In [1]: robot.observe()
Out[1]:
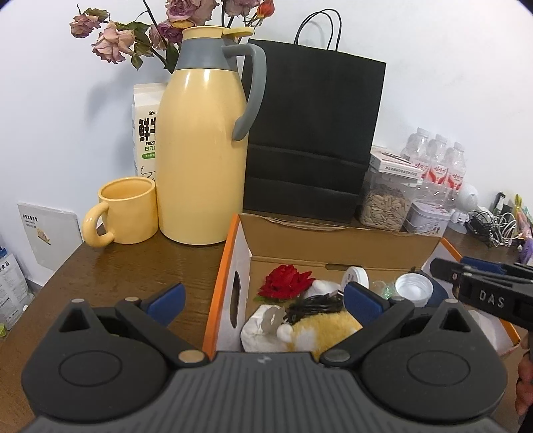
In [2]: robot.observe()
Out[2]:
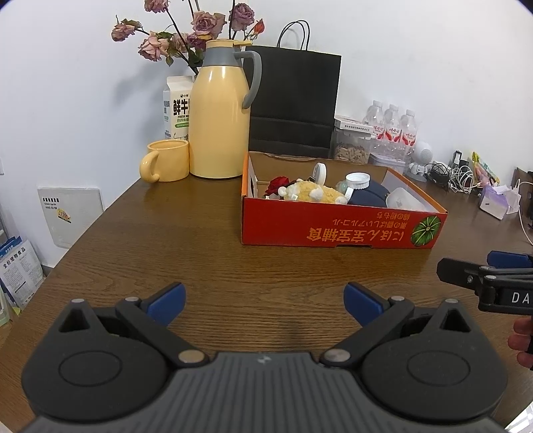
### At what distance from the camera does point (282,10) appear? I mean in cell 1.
About 38.6 cm from the camera.

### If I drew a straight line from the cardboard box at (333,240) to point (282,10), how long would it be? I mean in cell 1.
It comes to 48.1 cm.

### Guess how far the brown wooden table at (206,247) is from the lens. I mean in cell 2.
I'd estimate 32.2 cm.

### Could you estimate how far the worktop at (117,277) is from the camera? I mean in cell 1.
It's 27.6 cm away.

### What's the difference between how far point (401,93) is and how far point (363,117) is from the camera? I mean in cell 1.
6.6 cm, approximately.

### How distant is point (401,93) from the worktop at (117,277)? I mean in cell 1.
Roughly 64.8 cm in a straight line.

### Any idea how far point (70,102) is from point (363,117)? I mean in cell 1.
Close to 75.3 cm.

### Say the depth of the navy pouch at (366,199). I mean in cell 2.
About 36.2 cm from the camera.

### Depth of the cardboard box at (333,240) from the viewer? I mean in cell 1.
I'd estimate 32.6 cm.

